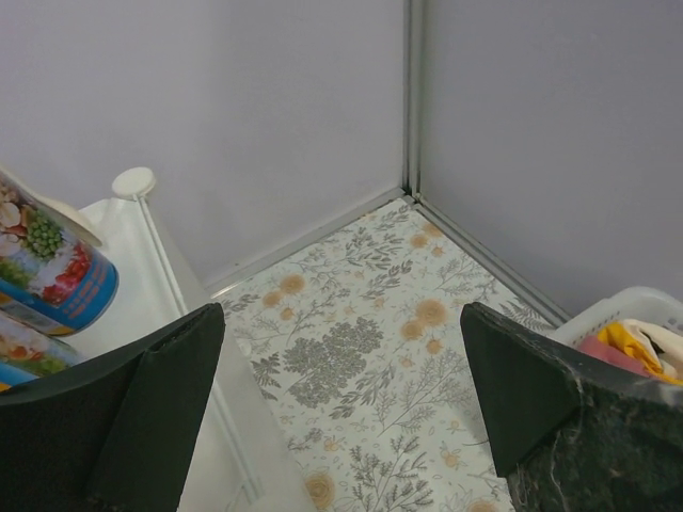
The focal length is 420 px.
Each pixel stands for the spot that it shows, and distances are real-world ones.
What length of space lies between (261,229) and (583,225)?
0.471m

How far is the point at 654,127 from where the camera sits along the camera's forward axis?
408 millimetres

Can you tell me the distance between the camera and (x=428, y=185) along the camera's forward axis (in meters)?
0.777

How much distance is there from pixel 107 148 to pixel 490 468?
0.572m

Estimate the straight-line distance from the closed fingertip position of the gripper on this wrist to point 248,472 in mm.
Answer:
110

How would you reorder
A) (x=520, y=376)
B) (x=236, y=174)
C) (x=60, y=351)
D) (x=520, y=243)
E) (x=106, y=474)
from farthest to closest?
(x=520, y=243)
(x=236, y=174)
(x=60, y=351)
(x=520, y=376)
(x=106, y=474)

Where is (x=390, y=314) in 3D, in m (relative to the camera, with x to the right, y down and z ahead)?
(0.066, 0.078, 0.616)

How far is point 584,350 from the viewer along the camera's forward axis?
1.402 feet

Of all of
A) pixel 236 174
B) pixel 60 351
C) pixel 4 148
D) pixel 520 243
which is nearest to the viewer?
pixel 60 351

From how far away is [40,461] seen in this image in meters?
0.062

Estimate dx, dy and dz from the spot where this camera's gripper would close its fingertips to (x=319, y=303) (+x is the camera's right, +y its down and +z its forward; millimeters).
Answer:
(-39, 47, 491)

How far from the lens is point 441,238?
701 mm

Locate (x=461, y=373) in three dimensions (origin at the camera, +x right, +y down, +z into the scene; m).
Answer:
(0.152, 0.148, 0.546)

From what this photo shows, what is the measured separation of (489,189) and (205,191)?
1.395 ft

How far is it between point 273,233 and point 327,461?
1.215 ft

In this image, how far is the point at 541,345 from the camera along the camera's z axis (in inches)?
3.96

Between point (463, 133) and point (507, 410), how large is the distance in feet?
1.932

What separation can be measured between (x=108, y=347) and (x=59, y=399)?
0.735ft

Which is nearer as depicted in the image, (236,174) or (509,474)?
(509,474)

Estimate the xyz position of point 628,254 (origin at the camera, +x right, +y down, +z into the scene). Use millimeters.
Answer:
(342, -8, 500)

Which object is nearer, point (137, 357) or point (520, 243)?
point (137, 357)

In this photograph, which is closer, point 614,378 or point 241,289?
point 614,378

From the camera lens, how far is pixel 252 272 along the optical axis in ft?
2.280

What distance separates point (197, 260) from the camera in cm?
65.5

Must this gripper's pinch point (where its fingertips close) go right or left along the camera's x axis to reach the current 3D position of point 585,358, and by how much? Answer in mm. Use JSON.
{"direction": "right", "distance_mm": 55}

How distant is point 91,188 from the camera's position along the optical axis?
0.496 m

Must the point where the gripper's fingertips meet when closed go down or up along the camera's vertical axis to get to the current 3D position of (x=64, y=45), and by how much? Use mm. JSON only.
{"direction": "up", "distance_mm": 228}
